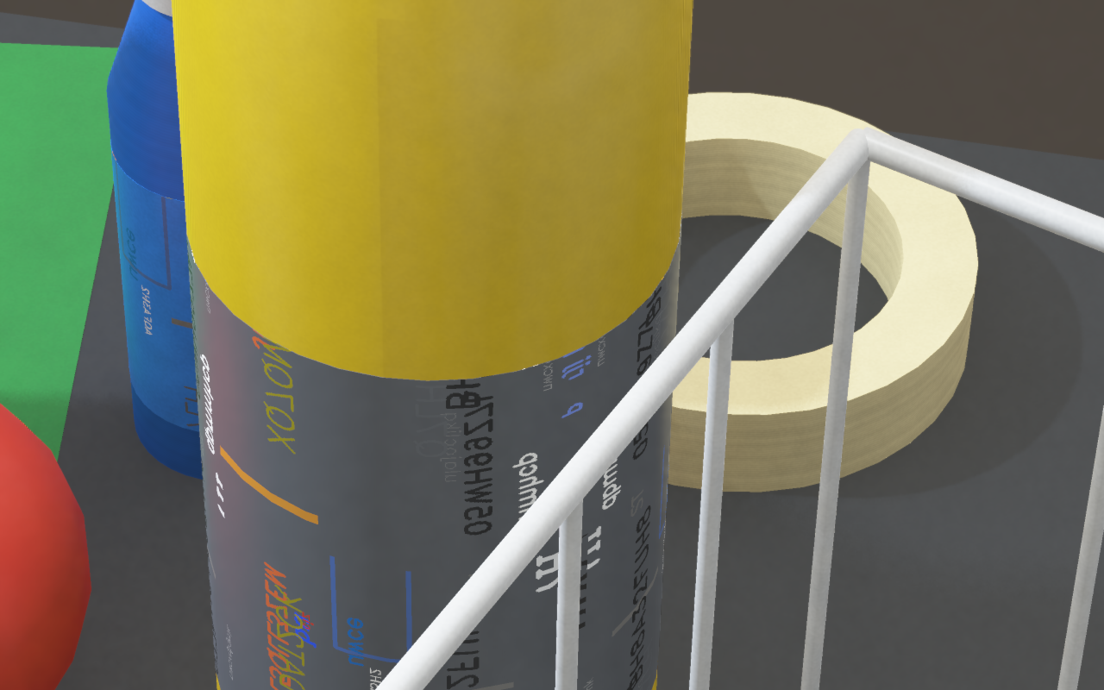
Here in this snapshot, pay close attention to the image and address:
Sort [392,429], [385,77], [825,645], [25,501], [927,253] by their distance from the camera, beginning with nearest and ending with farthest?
1. [385,77]
2. [392,429]
3. [25,501]
4. [825,645]
5. [927,253]

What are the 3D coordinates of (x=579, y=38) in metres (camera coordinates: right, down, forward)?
(0.004, -0.049, 0.600)

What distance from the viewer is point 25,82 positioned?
939 mm

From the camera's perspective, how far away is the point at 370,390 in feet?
2.114

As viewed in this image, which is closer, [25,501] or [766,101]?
[25,501]

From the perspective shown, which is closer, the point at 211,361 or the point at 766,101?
the point at 211,361

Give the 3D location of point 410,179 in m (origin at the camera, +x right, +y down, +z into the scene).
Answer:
(-0.023, -0.027, 0.610)

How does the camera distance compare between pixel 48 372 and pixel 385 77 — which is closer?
pixel 385 77

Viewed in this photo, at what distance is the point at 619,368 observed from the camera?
0.660 meters

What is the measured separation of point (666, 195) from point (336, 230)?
61 millimetres

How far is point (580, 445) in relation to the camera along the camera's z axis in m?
0.664

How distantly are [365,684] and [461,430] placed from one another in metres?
0.070

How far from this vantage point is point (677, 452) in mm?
834

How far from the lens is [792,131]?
2.930 ft

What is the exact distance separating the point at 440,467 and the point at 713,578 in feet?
0.180

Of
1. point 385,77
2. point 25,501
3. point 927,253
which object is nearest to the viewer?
point 385,77

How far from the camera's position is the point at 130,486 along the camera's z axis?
0.838m

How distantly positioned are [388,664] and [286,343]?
7.6cm

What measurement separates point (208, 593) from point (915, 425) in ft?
0.535

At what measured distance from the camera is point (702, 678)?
649mm

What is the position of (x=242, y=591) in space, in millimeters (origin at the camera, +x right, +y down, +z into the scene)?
(-57, 46, 703)

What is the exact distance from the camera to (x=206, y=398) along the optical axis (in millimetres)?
682

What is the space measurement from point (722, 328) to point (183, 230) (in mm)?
228
